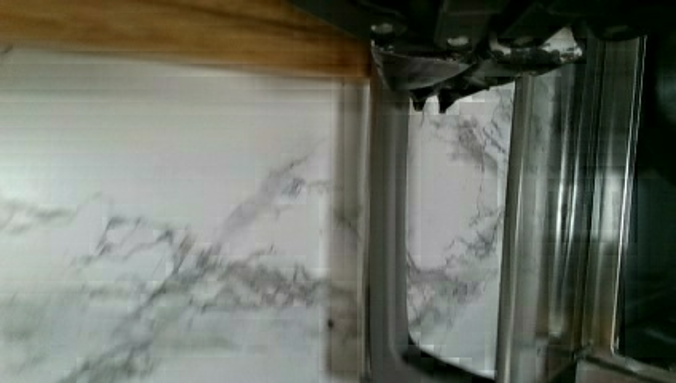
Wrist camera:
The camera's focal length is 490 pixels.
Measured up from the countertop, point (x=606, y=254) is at 4cm.
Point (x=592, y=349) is 4cm above the countertop.
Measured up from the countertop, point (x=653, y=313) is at 4cm.
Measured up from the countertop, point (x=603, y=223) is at 4cm.
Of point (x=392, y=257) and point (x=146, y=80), point (x=146, y=80) is lower.
